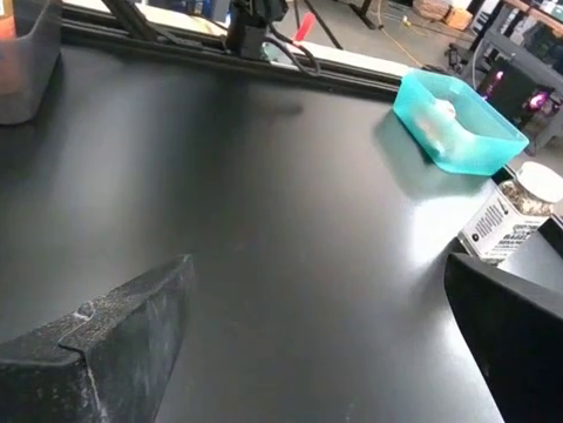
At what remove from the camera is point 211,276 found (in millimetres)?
290

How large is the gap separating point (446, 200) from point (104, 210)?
1.258 ft

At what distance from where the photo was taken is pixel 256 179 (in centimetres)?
38.8

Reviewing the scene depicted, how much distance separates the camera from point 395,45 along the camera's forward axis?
3.696m

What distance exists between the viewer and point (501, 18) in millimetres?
3289

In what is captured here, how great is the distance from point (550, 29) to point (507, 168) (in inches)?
136.46

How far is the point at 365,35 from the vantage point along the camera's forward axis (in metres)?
3.614

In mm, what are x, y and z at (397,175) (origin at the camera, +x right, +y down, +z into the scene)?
(145, -45, 477)

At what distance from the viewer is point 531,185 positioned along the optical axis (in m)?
0.343

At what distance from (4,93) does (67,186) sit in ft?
0.297

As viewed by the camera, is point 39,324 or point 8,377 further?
point 39,324

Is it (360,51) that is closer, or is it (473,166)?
(473,166)

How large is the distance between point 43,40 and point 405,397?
16.54 inches

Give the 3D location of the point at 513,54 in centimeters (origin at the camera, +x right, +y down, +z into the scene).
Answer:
(186.3, -125.8, 298.3)

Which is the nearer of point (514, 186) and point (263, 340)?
point (263, 340)

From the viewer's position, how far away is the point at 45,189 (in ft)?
0.992

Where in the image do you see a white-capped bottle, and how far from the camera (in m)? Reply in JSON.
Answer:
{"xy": [511, 212], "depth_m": 0.355}

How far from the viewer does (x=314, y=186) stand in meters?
0.409
